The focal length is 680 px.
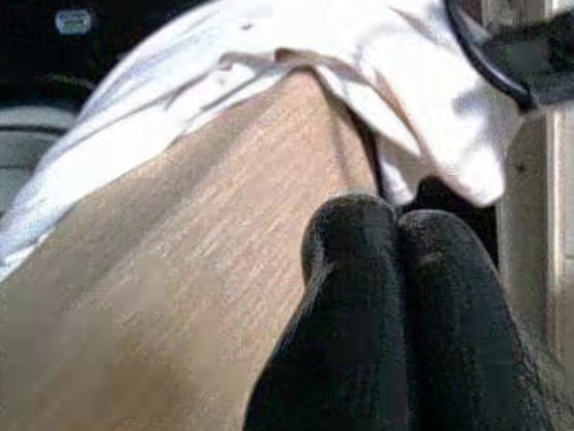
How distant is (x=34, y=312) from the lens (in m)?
0.189

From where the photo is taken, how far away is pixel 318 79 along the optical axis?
288mm

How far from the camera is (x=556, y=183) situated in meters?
0.468

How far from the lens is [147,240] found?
204 mm

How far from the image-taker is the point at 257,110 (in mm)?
263

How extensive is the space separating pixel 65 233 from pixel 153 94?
0.079 metres

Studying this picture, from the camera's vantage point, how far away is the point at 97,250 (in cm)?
21.1

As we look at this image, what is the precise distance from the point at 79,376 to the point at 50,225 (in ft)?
0.379

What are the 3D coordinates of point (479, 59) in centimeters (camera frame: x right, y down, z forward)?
(8.7, -7.0, 29.6)

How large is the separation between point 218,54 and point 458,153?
0.123 m

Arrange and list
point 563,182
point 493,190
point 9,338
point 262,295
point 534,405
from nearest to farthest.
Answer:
point 534,405
point 9,338
point 262,295
point 493,190
point 563,182

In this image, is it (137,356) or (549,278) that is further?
(549,278)

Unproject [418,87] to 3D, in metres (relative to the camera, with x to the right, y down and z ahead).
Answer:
(0.060, -0.059, 0.307)

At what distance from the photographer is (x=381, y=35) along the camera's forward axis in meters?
0.303

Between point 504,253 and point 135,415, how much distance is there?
1.304ft

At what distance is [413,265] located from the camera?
78 mm

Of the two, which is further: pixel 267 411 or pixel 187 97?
pixel 187 97

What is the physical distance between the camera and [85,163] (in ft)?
0.935

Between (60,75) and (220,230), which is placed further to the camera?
(60,75)

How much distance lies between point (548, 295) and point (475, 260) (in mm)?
494

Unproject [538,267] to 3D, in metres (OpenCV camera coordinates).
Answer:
(0.197, 0.041, 0.521)

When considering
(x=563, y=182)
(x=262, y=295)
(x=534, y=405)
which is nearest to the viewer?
(x=534, y=405)

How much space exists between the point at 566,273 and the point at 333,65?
315 millimetres
